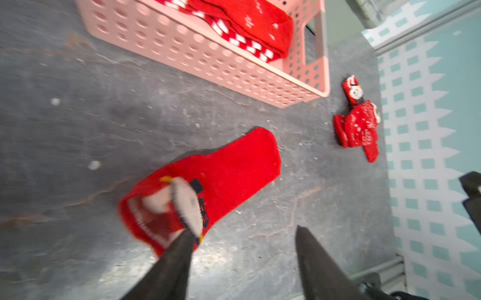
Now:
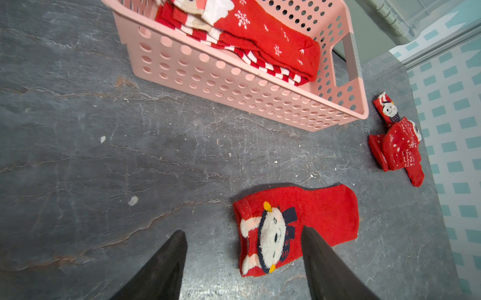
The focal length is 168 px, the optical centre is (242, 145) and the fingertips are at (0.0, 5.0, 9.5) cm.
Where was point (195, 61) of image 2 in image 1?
[154, 23]
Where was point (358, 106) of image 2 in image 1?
[320, 85]
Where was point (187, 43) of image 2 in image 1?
[144, 2]
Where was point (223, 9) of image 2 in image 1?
out of view
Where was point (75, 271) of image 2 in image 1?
[34, 229]
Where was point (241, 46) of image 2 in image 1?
[210, 13]
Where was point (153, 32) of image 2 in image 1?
out of view
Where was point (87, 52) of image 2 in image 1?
[28, 1]
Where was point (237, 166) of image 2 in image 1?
[205, 136]
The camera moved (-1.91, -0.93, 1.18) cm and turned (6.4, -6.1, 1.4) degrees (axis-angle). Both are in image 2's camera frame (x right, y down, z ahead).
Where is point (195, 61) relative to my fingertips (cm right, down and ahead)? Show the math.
Same point in image 1: (154, 23)
Lens distortion: small
With the camera's turn undone = (154, 23) rotated by (-6.4, 6.1, -1.4) degrees = (178, 56)
Disparity in x = 178 - 195 = -17 px
Pixels from centre = 178 - 242 = -64 px
Depth = (focal length * move right - pixels from centre * move ahead) / disparity = (168 * (-1.91) - (-64) * 1.18) / (-17) = (-320.88 - (-75.52)) / (-17) = -245.36 / (-17) = 14.4 cm
Right of the camera ≈ -4.1 cm
Down from the camera ≈ -6.8 cm
Offset = (right, down, depth) - fingertips = (-4.1, -6.8, 14.4) - (0.0, 5.0, 9.5) = (-4.1, -11.8, 4.9) cm
If I closed now, would that point be between the fingertips? no
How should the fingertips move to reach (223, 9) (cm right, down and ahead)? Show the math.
Same point in image 1: out of view, so can't triangulate
Depth ≈ 20.3 cm
Right of the camera ≈ -2.3 cm
Down from the camera ≈ -15.4 cm
Offset = (right, down, depth) - fingertips = (-2.3, -15.4, 20.3) - (0.0, 5.0, 9.5) = (-2.3, -20.4, 10.8) cm
If I closed now, would that point be between the fingertips? no
